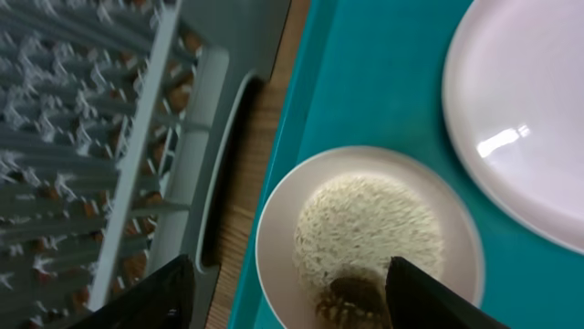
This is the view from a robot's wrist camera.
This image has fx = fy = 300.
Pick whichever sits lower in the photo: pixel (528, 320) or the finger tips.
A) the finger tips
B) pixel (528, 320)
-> B) pixel (528, 320)
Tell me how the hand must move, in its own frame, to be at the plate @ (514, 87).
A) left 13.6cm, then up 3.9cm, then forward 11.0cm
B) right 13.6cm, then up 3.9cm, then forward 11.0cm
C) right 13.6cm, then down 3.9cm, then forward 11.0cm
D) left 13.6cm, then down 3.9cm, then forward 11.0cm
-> B) right 13.6cm, then up 3.9cm, then forward 11.0cm
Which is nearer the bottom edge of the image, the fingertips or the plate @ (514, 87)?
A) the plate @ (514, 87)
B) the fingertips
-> B) the fingertips
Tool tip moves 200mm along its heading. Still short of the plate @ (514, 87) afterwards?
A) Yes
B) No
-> B) No
